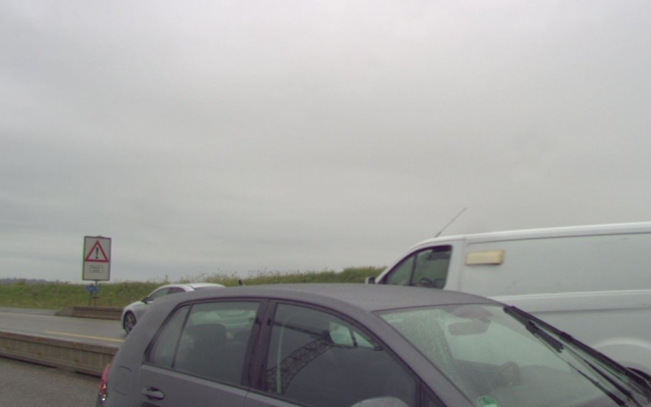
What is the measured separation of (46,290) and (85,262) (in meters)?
23.8

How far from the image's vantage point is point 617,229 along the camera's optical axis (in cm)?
517

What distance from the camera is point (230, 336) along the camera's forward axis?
175 inches

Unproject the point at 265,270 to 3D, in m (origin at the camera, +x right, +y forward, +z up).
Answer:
(-3.57, 36.79, -3.97)

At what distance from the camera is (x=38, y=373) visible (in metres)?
10.3

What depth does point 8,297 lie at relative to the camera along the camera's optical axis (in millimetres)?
52023

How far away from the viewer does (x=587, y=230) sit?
17.5 ft

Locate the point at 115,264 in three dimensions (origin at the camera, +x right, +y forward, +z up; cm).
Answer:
(-994, 2972, -289)

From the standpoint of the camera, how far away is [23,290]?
52.4 m

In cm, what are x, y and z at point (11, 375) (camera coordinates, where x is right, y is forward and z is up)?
(-512, 1011, -276)

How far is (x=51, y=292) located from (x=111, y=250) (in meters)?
20.4

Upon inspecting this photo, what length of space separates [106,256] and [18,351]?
18.5m

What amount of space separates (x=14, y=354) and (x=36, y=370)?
144cm

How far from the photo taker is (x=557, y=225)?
5.43 meters

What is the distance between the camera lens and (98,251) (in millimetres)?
29585

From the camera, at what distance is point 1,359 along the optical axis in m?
12.3
